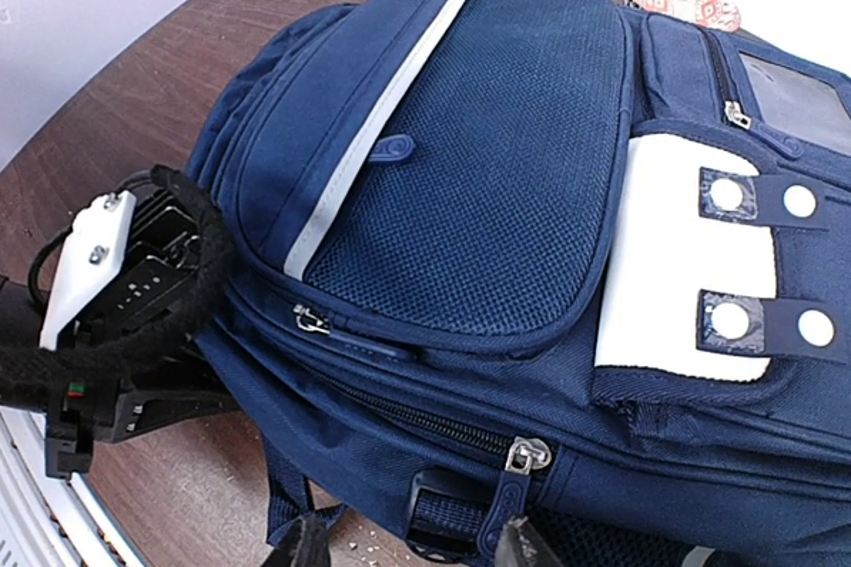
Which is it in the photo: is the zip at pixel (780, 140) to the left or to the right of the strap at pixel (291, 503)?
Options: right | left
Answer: right
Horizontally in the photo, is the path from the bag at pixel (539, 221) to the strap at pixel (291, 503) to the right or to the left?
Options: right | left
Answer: left
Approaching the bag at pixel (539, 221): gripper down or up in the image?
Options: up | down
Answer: up
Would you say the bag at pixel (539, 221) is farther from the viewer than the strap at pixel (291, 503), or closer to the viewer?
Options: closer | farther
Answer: closer
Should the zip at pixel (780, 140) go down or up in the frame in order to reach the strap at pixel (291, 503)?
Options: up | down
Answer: down
